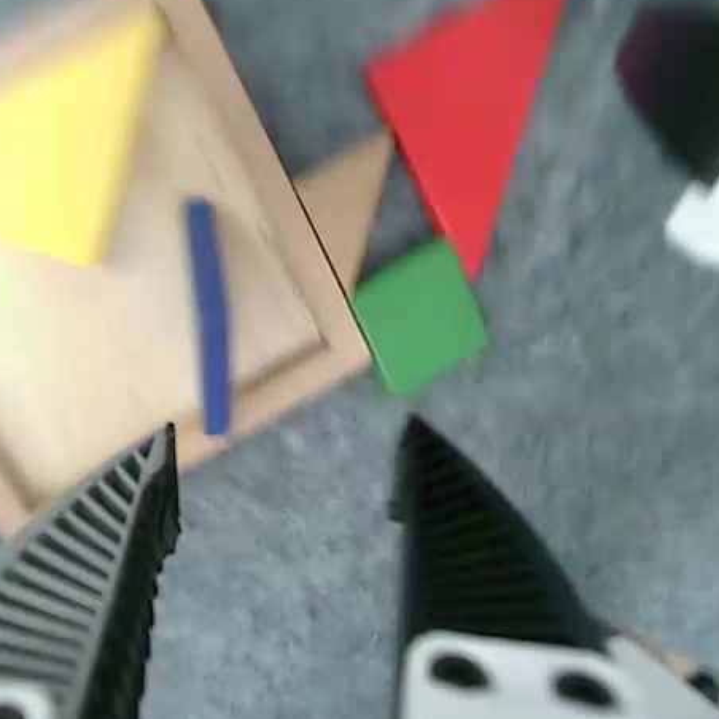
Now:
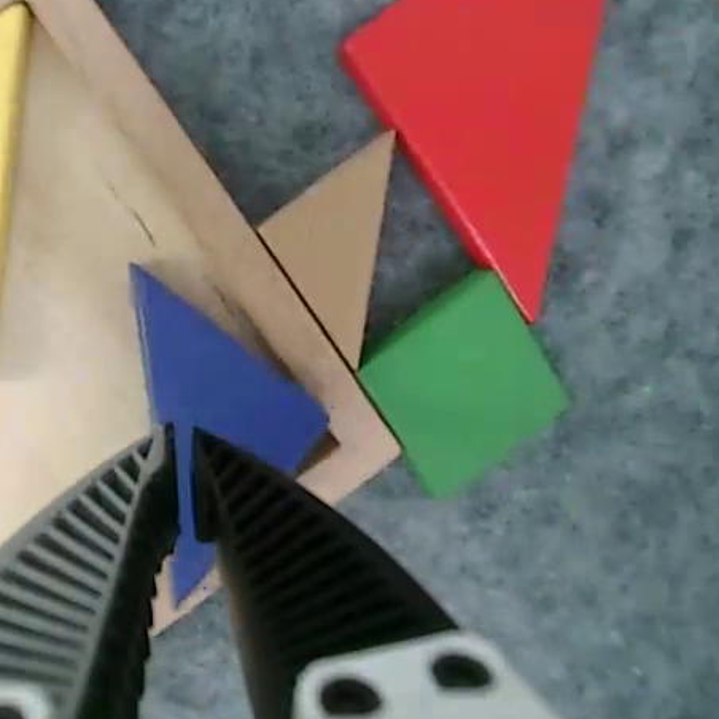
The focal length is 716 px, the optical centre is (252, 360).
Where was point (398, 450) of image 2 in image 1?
[369, 358]
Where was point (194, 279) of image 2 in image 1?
[245, 213]
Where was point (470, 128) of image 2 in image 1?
[445, 140]
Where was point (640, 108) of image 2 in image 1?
[560, 147]
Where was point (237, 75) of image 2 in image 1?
[293, 81]
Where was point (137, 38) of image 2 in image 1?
[231, 45]
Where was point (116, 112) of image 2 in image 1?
[210, 92]
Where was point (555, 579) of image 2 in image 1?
hidden
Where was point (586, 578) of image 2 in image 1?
[488, 473]
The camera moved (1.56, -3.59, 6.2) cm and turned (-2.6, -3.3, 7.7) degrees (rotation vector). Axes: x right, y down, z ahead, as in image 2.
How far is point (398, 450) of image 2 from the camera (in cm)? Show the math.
Same point in image 1: (369, 358)
Lens distortion: small
Corrected for the turn = (369, 358) rotated by (2.6, 3.3, -7.7) degrees = (408, 307)
Disparity in y = 307 - 450 = -143 px
Pixels from centre = 307 - 360 = -53 px
Depth = (focal length * move down - pixels from centre * move ahead) / disparity = (716 * (-3.59) - (-53) * 6.2) / (-143) = (-2570.44 - (-328.6)) / (-143) = -2241.84 / (-143) = 15.7 cm
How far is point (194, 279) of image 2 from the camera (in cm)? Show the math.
Same point in image 1: (245, 213)
Lens distortion: small
Corrected for the turn = (245, 213) rotated by (2.6, 3.3, -7.7) degrees = (264, 178)
Disparity in y = 178 - 279 = -101 px
Pixels from centre = 178 - 360 = -182 px
Depth = (focal length * move down - pixels from centre * move ahead) / disparity = (716 * (-3.59) - (-182) * 6.2) / (-101) = (-2570.44 - (-1128.4)) / (-101) = -1442.04 / (-101) = 14.3 cm
